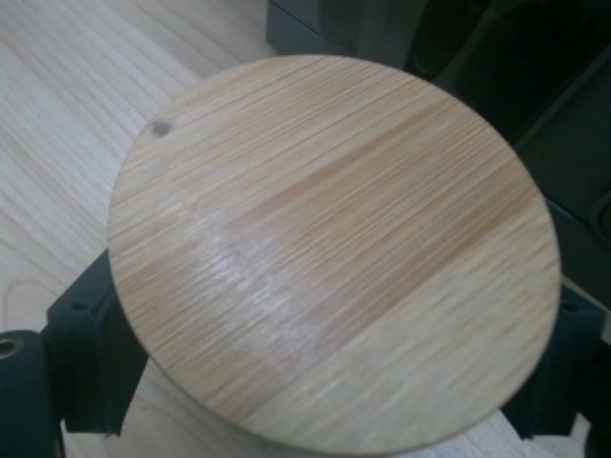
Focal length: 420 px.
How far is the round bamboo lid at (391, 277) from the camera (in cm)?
5.3
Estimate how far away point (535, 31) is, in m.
0.095
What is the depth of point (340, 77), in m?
0.067
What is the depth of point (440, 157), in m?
0.061
